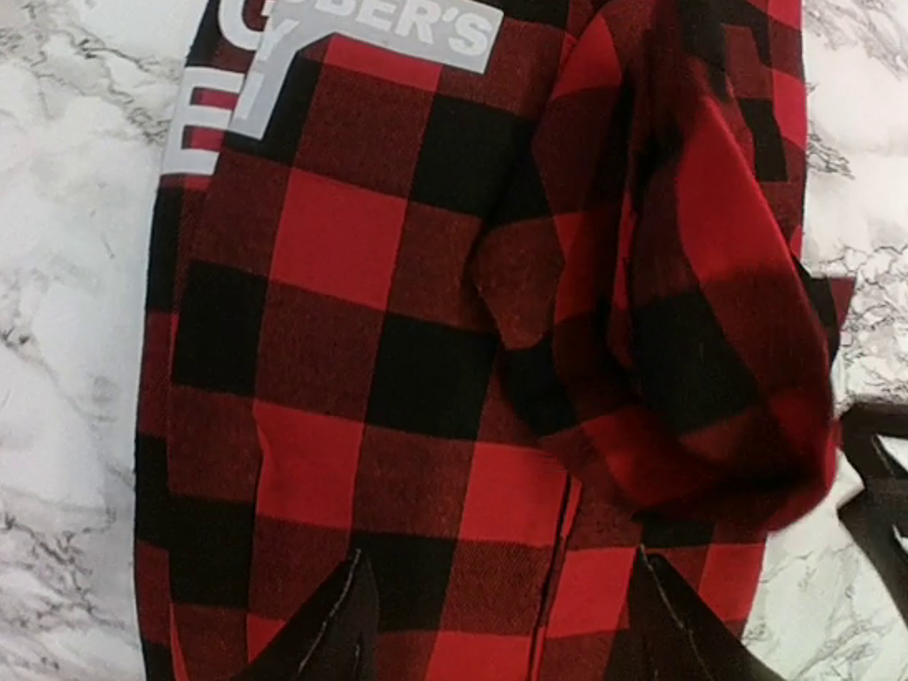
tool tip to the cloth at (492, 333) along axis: 0.10 m
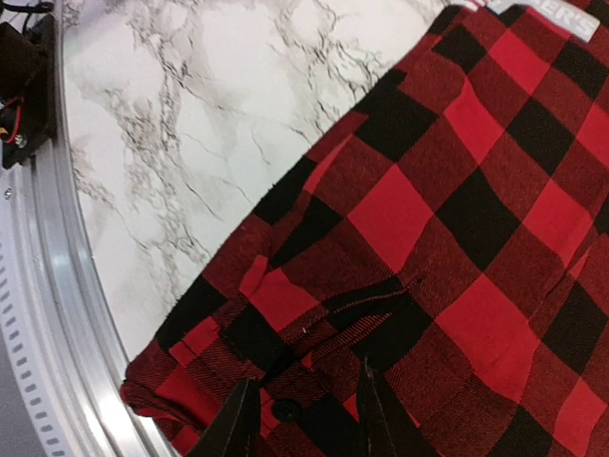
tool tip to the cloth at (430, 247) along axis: 0.06 m
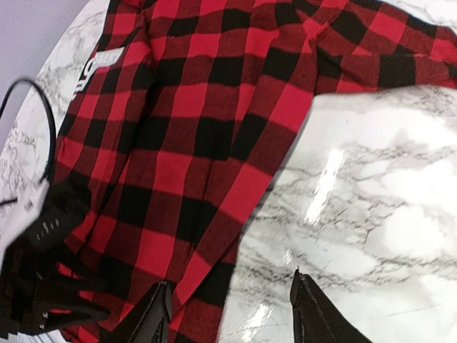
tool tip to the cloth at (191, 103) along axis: 0.19 m
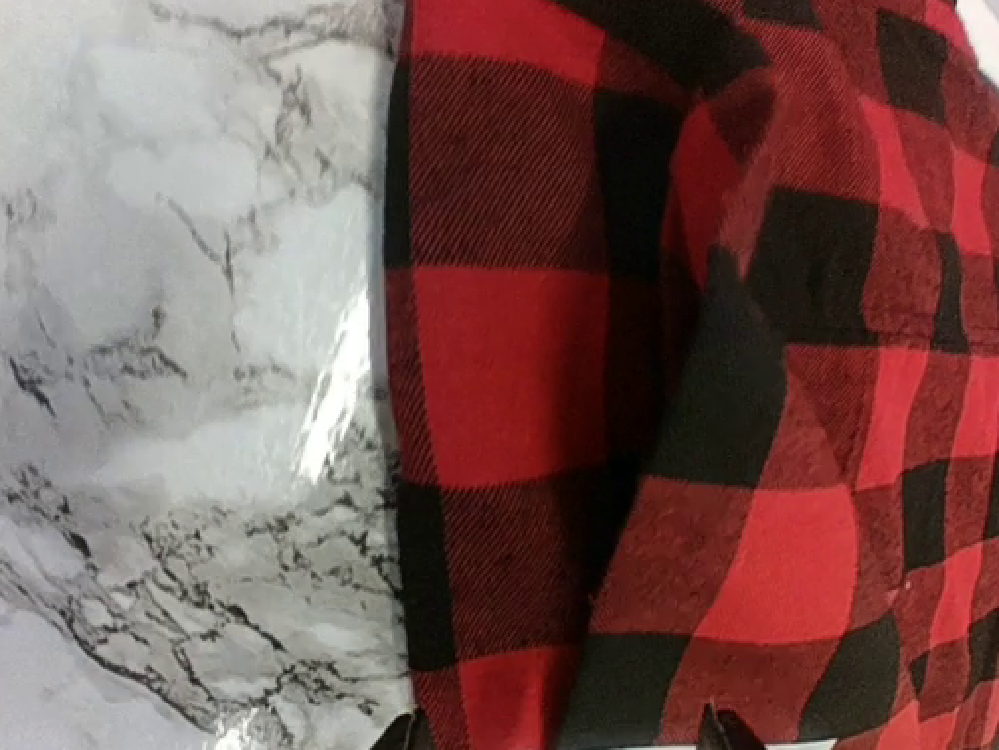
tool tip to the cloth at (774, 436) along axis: 0.04 m
